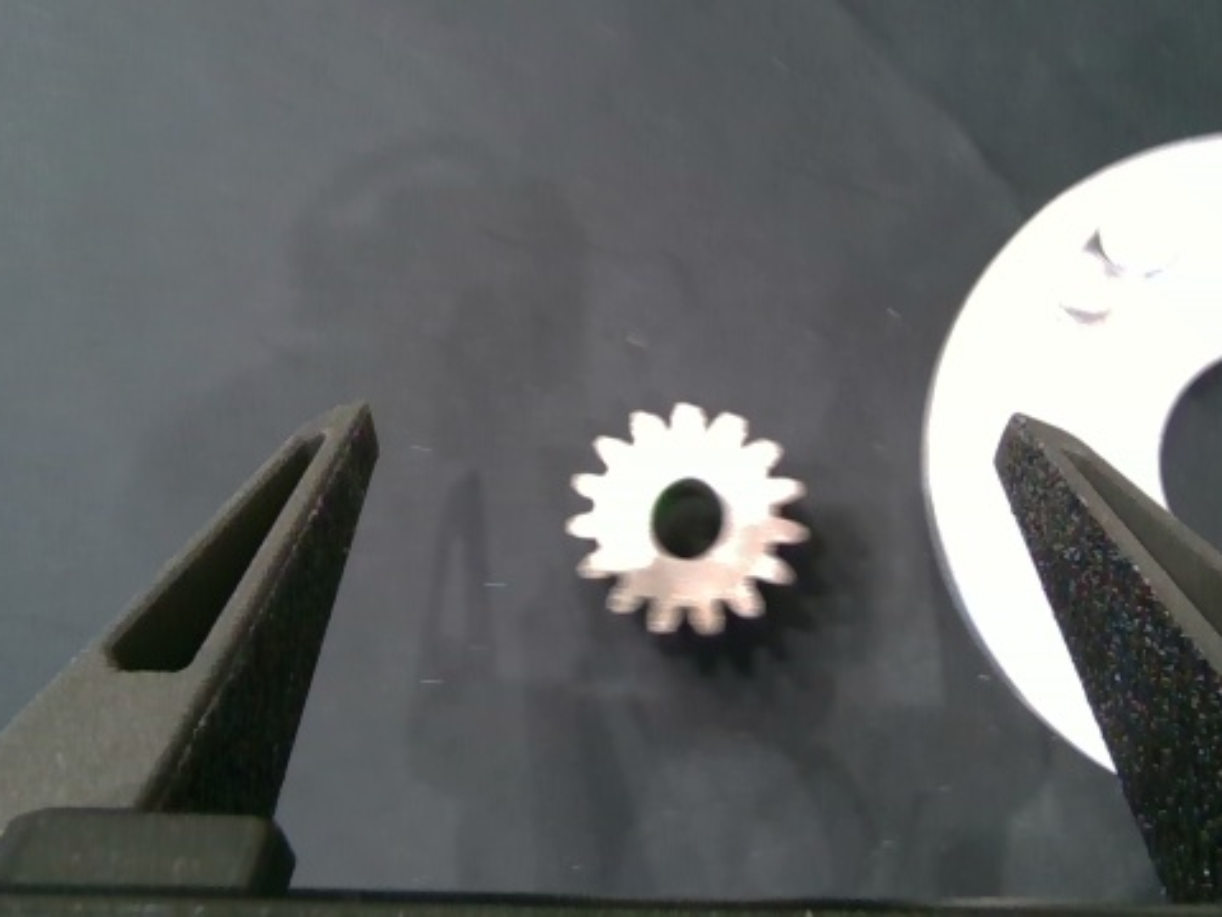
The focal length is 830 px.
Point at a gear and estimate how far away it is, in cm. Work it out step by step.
Location: (683, 454)
Edges: (568, 519), (793, 519)
Size in the image = 793 - 568 = 225 px
Actual size ≈ 4.0 cm
Depth = focal length · actual size / size in the image = 830 · 4.0 / 225 = 14.8 cm
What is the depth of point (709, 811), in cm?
16.7
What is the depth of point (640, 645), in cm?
17.2
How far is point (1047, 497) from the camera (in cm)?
10.9
